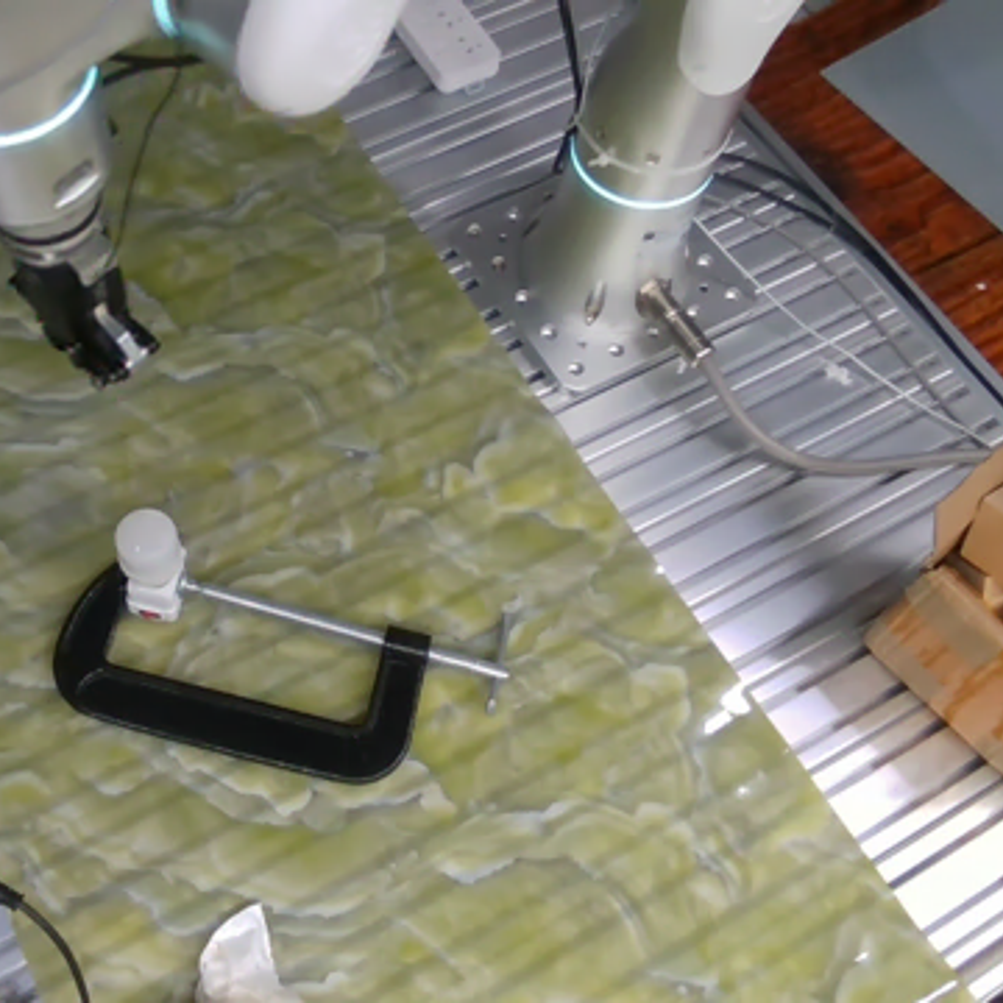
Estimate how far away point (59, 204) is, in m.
0.731
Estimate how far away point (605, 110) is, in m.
1.028
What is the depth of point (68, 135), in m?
0.697
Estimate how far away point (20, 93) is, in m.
0.647
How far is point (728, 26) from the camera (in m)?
0.899
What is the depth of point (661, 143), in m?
1.019
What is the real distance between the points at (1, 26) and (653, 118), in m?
0.570
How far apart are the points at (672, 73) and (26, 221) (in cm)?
51.0
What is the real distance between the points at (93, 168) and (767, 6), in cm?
50.2
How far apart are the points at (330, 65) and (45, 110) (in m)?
0.153
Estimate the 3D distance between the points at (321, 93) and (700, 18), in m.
0.387
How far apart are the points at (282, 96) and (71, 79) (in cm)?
12.1
